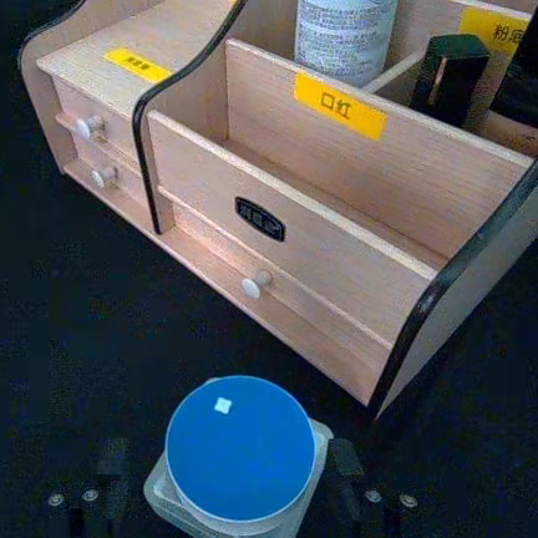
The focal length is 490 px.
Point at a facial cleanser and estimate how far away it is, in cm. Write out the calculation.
Location: (346, 30)
Opposite edges: (296, 36), (389, 44)
Size in pixels = sqrt((389 - 296)**2 + (44 - 36)**2) = 93 px
Real size ~ 4.3 cm
Distance = focal length * real size / size in pixels = 490 * 4.3 / 93 = 22.7 cm
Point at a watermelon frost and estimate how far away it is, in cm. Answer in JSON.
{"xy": [239, 450], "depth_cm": 16.5}
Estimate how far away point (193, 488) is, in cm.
15.9
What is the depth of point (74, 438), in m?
0.239
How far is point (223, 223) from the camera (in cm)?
25.1
